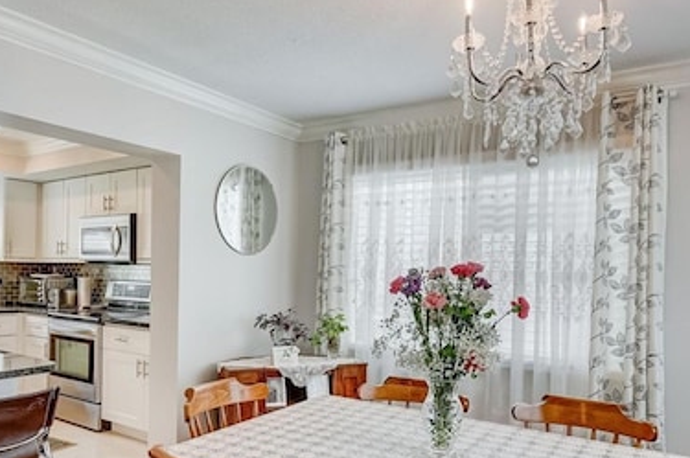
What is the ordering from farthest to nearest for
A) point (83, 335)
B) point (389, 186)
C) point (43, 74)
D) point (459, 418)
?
point (83, 335)
point (389, 186)
point (43, 74)
point (459, 418)

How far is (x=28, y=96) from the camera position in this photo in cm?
264

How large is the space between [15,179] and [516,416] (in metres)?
5.28

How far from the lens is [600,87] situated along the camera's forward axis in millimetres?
3239

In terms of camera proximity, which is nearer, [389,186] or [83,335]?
[389,186]

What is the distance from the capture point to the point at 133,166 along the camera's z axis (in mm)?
4860

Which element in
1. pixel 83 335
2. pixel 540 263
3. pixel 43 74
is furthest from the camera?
pixel 83 335

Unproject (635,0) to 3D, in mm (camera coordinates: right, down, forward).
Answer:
(1190, -926, 2426)

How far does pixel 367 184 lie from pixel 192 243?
128 centimetres

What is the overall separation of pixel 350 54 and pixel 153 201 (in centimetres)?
158

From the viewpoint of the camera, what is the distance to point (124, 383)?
435 centimetres

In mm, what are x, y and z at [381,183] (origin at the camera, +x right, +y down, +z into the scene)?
(249, -307, 3908)

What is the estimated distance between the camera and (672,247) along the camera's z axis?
302cm

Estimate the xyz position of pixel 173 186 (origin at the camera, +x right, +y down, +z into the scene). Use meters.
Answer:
(-1.08, -0.26, 3.50)

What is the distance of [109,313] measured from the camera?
190 inches

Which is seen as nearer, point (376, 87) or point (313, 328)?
point (376, 87)

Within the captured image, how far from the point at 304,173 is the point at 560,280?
2069 mm

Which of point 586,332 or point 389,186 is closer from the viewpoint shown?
point 586,332

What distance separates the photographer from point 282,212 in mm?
4252

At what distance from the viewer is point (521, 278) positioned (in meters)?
3.31

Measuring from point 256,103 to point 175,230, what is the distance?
104 cm

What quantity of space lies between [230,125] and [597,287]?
2.51 meters

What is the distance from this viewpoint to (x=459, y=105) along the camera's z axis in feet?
12.1
